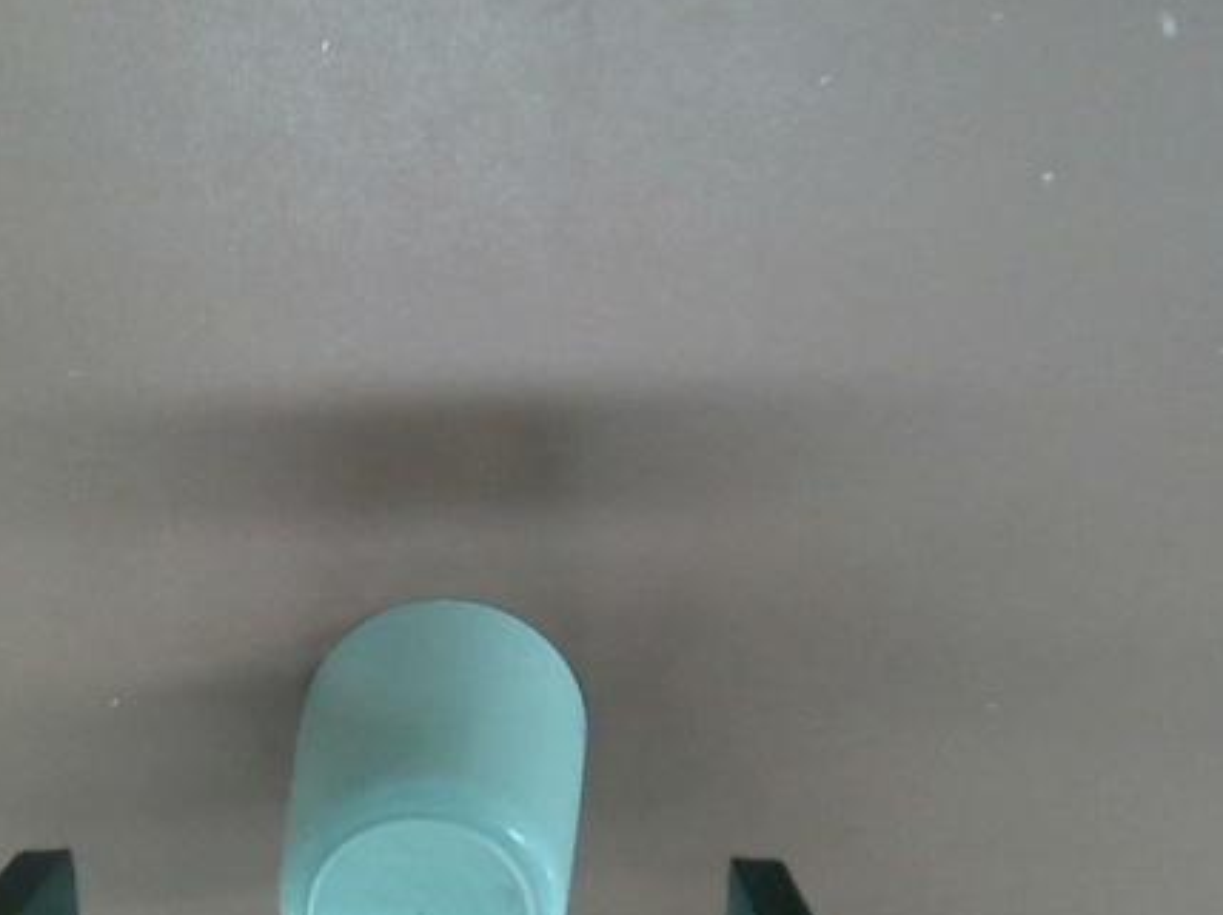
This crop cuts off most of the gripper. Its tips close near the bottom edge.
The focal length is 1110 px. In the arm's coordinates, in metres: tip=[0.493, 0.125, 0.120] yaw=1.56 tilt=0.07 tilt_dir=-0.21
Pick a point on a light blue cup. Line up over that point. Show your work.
Light blue cup: pixel (443, 719)
Where the gripper would land: (434, 718)
Gap right in the image: about 0.002 m
Gap up in the image: about -0.002 m
Image right, in the arm's axes = (cos(yaw), sin(yaw)) = (cos(1.56), sin(1.56)) = (0.011, 1.000)
Image up, in the arm's axes = (-sin(yaw), cos(yaw)) = (-1.000, 0.011)
Move = gap right * image right + gap up * image up = 0.002 * (0.011, 1.000) + (-0.002) * (-1.000, 0.011) = (0.002, 0.002) m
Target = tip + move = (0.493, 0.125) + (0.002, 0.002) = (0.495, 0.127) m
Length of the move = sqrt(0.002^2 + 0.002^2) = 0.003 m
Lined up to begin with (within 0.02 m)? 0.003 < 0.02, so yes
